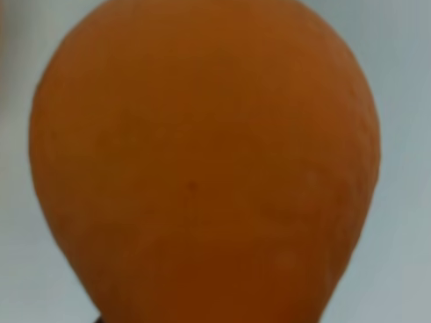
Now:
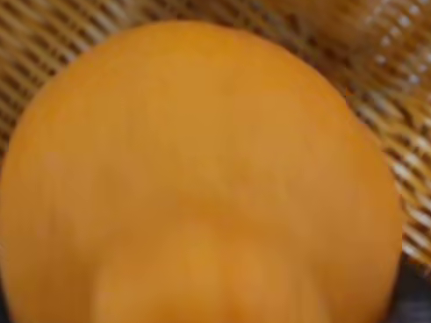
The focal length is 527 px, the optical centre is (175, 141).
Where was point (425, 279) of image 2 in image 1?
on the gripper
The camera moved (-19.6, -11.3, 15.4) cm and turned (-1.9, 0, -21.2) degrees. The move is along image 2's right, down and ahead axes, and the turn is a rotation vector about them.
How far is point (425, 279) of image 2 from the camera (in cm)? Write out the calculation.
Same point in image 1: it moves with the camera, so can't triangulate
Depth by eye ≈ 10.9 cm
